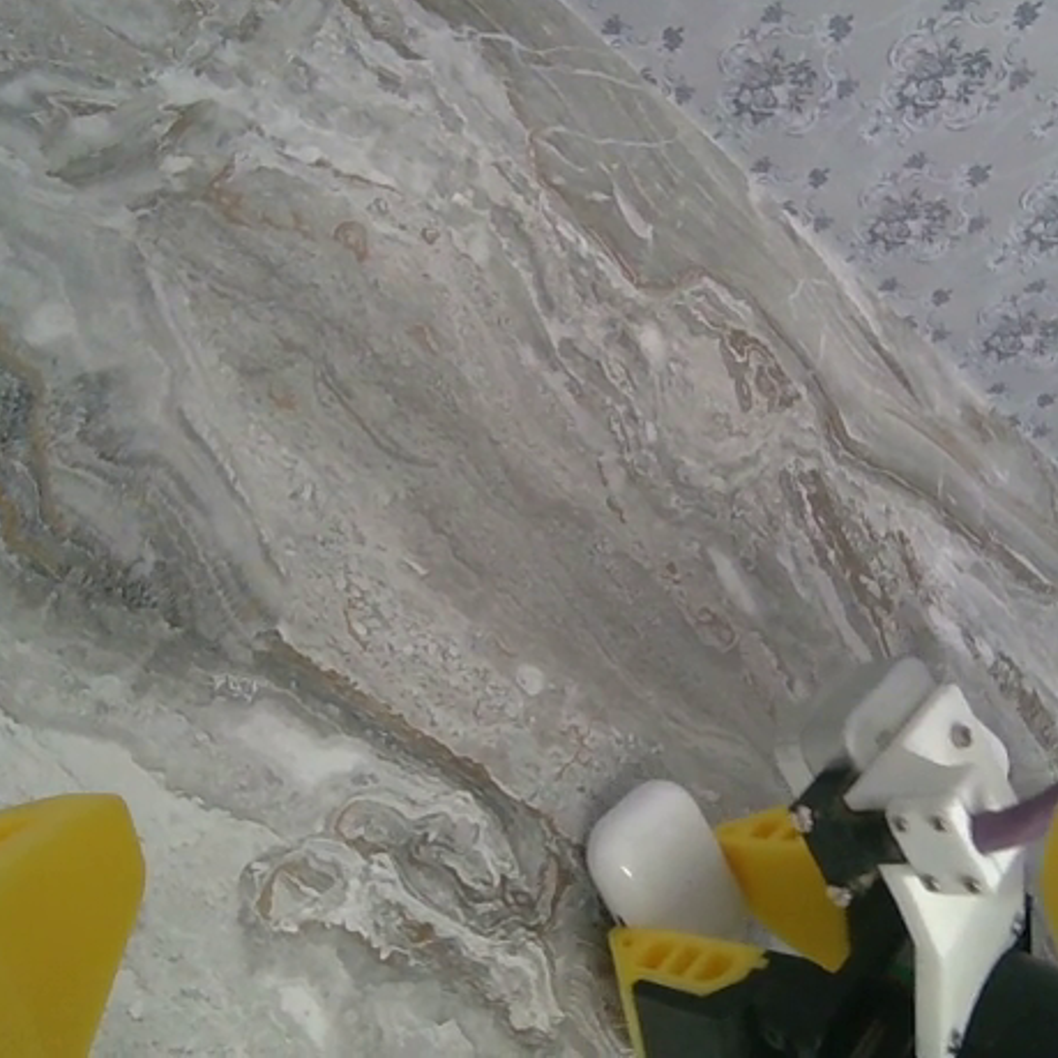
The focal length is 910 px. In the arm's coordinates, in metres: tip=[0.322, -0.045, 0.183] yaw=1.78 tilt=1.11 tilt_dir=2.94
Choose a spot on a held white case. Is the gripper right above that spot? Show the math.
Held white case: at (653, 856)
Where the gripper would land: (124, 925)
Error right in the picture ≈ 0.144 m
Error up in the picture ≈ 0.026 m
Picture right, in the arm's axes = (cos(yaw), sin(yaw)) = (cos(1.78), sin(1.78)) = (-0.208, 0.978)
Picture up, in the arm's axes = (-sin(yaw), cos(yaw)) = (-0.978, -0.208)
Move = error right · picture right + error up · picture up = 0.144 · (-0.208, 0.978) + 0.026 · (-0.978, -0.208) = (-0.055, 0.135) m
New position = tip + move = (0.322, -0.045) + (-0.055, 0.135) = (0.267, 0.090) m
Distance to move = √((-0.055)² + 0.135²) = 0.146 m
Lined up (within 0.02 m)? 0.146 ≥ 0.02, so no
